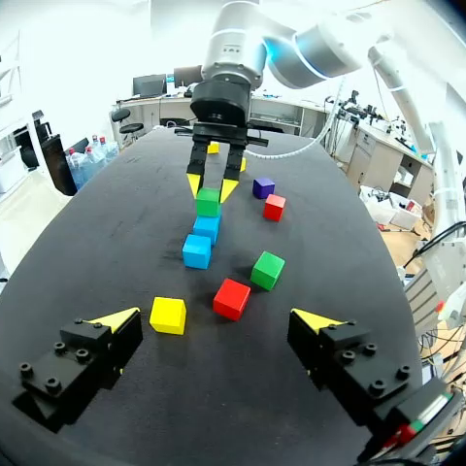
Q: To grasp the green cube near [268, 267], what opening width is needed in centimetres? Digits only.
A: 3.1
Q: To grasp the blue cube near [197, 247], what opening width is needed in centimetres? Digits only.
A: 3.5
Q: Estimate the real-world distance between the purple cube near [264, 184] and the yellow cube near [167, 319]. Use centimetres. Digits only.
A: 28.6
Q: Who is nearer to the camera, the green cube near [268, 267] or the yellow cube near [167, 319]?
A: yellow cube
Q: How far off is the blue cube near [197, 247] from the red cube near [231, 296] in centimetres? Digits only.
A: 7.9
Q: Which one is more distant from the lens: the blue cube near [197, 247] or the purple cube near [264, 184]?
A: purple cube
